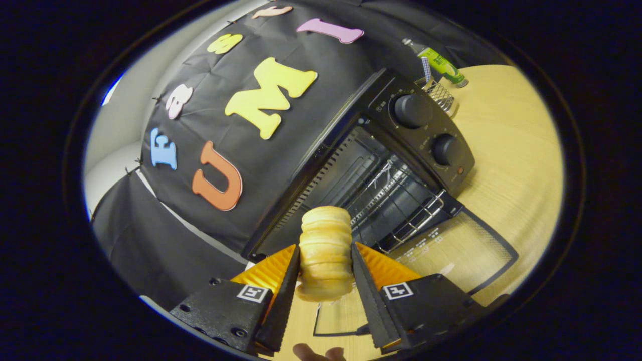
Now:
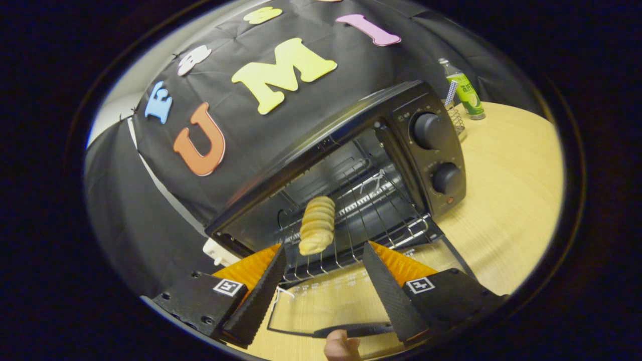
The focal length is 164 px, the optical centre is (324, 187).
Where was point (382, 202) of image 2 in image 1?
[398, 191]
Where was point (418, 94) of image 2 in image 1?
[387, 81]
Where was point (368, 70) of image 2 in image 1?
[346, 72]
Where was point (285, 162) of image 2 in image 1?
[292, 177]
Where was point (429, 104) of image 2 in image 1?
[400, 87]
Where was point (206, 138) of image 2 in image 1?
[221, 174]
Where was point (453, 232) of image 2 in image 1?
[475, 201]
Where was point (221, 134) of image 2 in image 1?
[234, 167]
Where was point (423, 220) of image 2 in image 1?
[439, 198]
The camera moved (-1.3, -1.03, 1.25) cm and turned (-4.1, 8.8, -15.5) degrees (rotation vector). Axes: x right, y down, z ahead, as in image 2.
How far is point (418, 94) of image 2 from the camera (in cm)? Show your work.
In image 1: (387, 81)
Lens distortion: too large to triangulate
Depth by eye ≈ 10.2 cm
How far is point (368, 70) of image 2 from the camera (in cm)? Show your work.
In image 1: (346, 72)
Lens distortion: too large to triangulate
Depth by eye ≈ 41.2 cm
